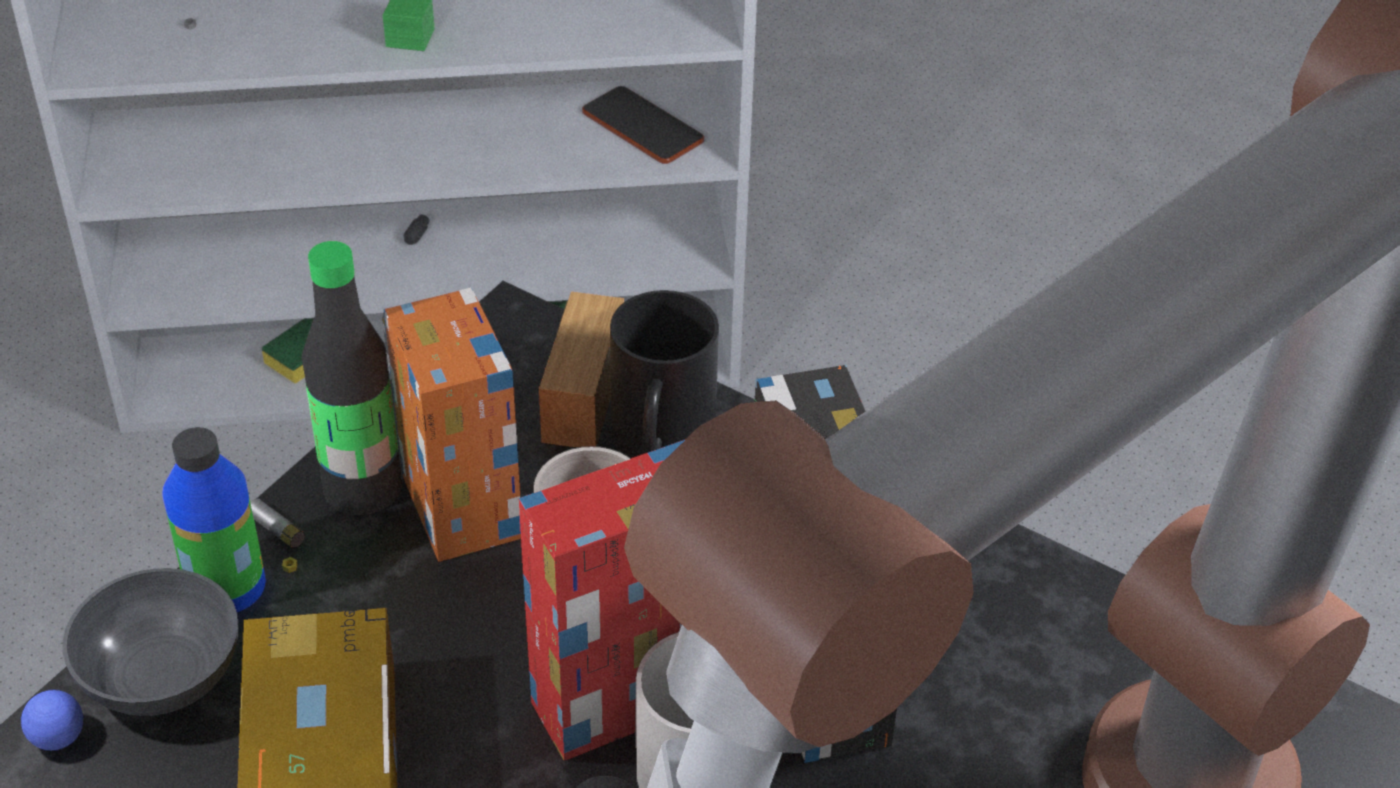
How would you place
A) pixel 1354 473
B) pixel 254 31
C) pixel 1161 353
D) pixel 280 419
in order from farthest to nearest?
pixel 280 419 > pixel 254 31 > pixel 1354 473 > pixel 1161 353

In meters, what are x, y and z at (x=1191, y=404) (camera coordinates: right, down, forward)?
(0.669, 0.014, 2.789)

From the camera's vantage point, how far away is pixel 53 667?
243.2 cm

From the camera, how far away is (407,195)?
249.8 centimetres

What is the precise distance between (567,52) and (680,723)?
118.8cm

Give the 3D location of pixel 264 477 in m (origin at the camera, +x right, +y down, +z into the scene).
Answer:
(-0.565, 0.108, 2.659)

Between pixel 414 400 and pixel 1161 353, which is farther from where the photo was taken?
pixel 414 400

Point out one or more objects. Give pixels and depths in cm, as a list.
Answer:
- bowl [151, 641]: 144.6 cm
- box [455, 422]: 141.9 cm

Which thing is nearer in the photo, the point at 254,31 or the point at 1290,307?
the point at 1290,307

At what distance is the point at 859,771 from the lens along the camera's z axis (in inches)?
54.45

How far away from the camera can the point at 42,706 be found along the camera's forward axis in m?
1.361

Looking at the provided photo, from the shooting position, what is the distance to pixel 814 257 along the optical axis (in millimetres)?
2995

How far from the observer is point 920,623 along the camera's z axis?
89.0 cm

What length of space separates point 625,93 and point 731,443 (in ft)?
5.866

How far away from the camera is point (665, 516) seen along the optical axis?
89.6 centimetres

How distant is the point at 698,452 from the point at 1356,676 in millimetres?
1777

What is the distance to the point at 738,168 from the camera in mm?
2533

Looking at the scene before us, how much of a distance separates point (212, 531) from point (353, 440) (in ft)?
0.423
